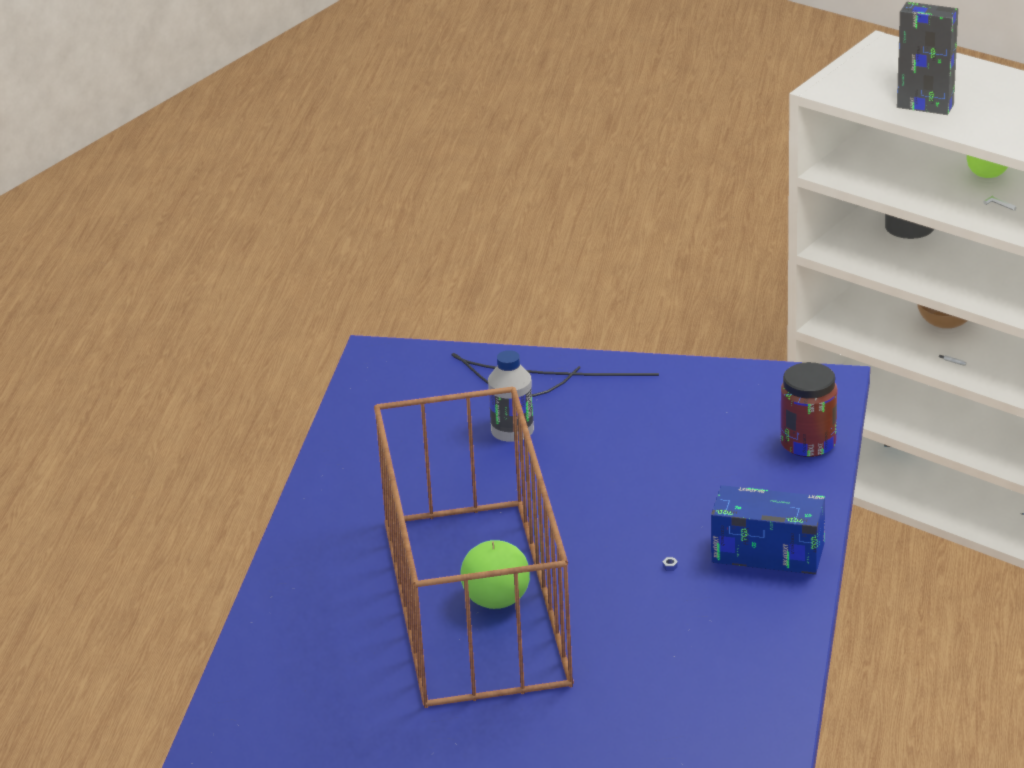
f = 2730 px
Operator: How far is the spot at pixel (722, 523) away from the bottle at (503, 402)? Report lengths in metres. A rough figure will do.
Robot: 0.4
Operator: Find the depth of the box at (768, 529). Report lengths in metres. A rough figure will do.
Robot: 3.3
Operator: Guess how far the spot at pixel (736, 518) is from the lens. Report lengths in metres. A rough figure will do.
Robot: 3.3
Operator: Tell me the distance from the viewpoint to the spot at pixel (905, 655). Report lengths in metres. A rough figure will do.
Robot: 4.7
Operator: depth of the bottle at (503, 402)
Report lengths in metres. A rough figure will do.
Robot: 3.6
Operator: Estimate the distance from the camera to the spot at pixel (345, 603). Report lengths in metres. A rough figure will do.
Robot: 3.3
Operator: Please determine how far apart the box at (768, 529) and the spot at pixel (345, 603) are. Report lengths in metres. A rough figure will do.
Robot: 0.5
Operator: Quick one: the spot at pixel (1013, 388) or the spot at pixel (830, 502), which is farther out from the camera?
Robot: spot at pixel (1013, 388)
